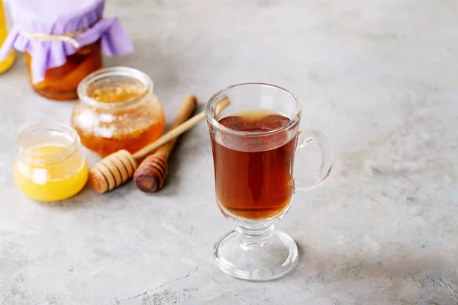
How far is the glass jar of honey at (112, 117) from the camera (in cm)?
98.1
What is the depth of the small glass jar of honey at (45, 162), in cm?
92.8
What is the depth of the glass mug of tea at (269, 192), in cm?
82.9
